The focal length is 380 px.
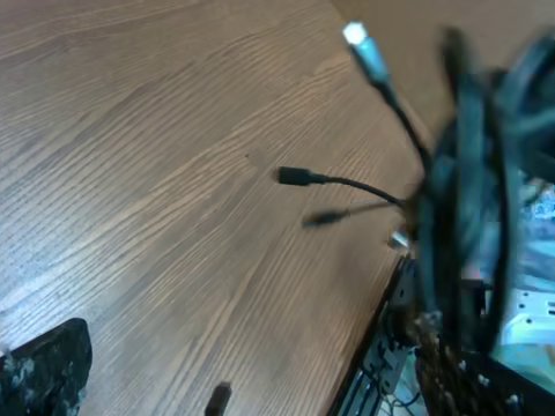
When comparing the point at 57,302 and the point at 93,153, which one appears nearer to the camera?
the point at 57,302

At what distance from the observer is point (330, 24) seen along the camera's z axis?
2.852 ft

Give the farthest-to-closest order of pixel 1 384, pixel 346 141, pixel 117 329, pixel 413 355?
pixel 346 141
pixel 413 355
pixel 117 329
pixel 1 384

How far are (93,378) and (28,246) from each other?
145 mm

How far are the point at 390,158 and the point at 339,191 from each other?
0.202m

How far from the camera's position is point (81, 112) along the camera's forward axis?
442 mm

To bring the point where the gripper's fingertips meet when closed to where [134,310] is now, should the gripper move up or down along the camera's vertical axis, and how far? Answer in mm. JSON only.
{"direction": "down", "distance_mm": 77}

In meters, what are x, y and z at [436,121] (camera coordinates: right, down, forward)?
(0.396, -0.215, 0.956)

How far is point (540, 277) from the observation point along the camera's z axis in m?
1.132

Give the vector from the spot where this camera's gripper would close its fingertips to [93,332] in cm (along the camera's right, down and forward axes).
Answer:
(-18.1, 9.2, 27.4)

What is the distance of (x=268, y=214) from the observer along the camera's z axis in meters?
0.559

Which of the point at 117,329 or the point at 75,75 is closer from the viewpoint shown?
the point at 117,329

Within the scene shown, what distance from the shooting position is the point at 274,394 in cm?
46.3

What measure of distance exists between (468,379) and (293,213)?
515 mm

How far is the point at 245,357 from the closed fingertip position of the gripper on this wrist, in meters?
0.393

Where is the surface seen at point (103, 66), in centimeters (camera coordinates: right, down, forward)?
(-23.0, -18.7, 48.3)

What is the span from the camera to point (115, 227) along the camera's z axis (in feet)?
1.374

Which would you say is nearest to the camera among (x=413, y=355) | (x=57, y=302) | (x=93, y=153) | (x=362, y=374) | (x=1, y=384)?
(x=1, y=384)

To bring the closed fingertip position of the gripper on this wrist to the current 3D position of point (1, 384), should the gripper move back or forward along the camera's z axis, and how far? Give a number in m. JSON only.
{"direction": "back", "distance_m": 0.034}

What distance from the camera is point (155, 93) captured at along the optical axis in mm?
516

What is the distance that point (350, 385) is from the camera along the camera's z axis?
0.517 m

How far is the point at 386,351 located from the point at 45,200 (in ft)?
1.629

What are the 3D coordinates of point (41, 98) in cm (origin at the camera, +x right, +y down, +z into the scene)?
(-27.4, -12.7, 41.9)

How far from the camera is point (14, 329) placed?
13.03 inches

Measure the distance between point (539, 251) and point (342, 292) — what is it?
0.803 m

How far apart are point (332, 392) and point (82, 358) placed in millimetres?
491

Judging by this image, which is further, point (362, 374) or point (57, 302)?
point (362, 374)
